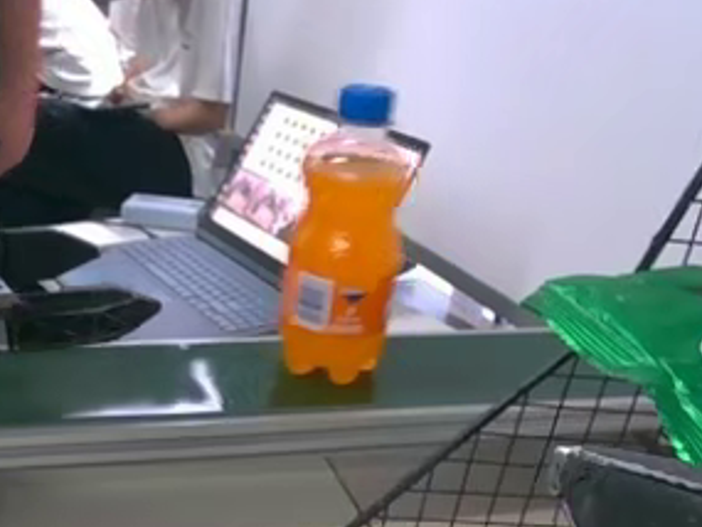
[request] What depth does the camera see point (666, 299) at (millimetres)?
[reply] 269mm
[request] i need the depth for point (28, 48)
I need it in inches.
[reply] 37.6in
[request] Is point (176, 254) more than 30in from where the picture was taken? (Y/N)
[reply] Y
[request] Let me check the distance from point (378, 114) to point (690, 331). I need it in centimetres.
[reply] 32.7cm
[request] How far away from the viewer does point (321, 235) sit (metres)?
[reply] 0.525m
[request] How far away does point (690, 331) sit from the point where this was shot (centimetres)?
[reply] 24.9cm
